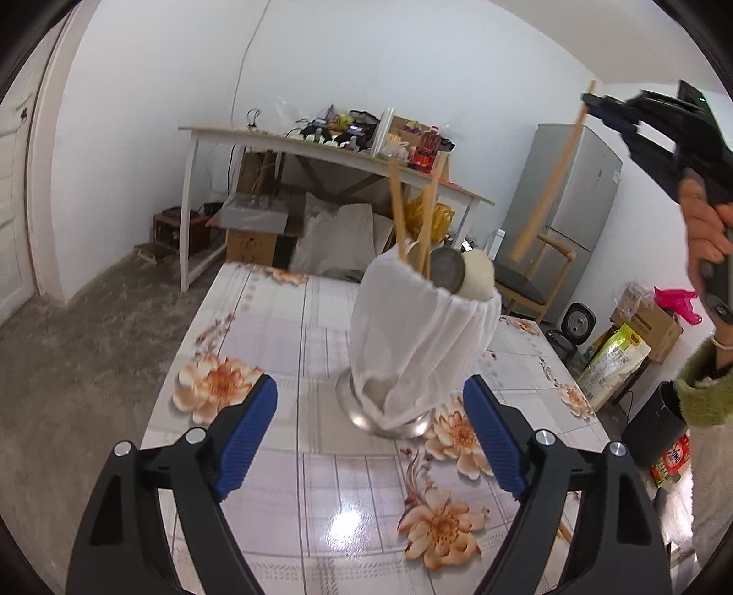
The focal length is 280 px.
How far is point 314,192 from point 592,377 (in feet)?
6.890

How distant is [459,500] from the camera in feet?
0.707

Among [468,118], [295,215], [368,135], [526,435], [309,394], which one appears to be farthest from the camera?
[468,118]

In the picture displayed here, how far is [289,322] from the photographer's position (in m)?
0.381

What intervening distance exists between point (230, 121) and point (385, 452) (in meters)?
2.532

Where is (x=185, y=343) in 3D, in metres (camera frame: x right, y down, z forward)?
(-0.217, 0.042, 0.286)

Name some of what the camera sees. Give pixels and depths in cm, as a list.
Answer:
- bench (275, 330): 35.9 cm

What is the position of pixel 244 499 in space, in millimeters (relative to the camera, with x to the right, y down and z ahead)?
(-96, 150, 168)

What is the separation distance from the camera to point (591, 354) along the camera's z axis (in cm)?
163.0

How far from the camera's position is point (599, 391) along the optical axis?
1.122 m

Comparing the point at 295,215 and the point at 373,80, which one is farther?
the point at 373,80

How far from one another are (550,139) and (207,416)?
2559mm

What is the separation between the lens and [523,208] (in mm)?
1937

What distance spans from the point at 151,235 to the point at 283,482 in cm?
181.9

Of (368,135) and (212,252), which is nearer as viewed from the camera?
(212,252)

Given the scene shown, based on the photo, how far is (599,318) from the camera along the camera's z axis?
1.653 meters

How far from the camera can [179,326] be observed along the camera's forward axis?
91.8 centimetres

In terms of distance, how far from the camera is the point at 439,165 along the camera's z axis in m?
1.240
